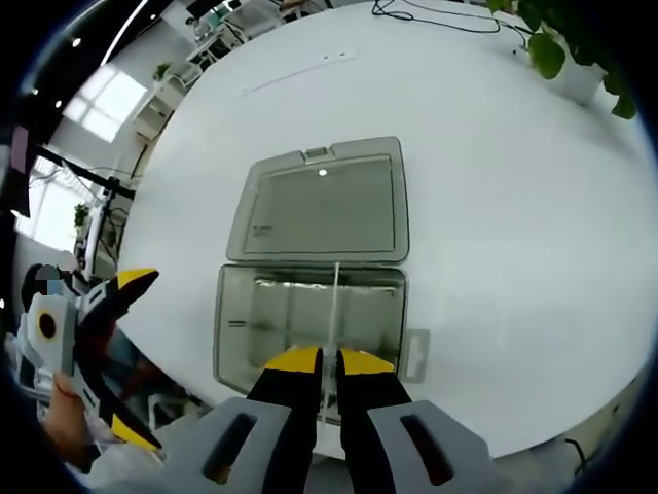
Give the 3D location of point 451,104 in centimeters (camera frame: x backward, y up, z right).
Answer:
(-18.8, 17.8, 14.7)

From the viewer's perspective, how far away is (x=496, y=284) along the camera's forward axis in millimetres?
140

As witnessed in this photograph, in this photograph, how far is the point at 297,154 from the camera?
20.3 cm

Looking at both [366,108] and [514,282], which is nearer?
[514,282]

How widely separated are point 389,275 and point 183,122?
28.14 inches

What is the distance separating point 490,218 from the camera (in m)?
0.153

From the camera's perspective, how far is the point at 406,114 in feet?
0.673

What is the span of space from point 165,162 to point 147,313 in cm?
39.6

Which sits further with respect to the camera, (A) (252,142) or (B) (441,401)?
(A) (252,142)

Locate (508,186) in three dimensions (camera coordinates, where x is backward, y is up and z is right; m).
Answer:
(-0.150, 0.062, 0.171)

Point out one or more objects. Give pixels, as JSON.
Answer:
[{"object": "clear divider", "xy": [334, 303]}]

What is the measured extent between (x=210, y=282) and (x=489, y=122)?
0.393 m

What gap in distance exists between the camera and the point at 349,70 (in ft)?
0.854

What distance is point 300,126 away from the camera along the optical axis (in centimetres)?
25.6

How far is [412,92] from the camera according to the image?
0.210 metres

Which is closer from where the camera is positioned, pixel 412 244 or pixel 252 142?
pixel 412 244

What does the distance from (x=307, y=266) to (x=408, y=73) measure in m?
0.303

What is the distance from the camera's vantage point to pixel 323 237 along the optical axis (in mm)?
179
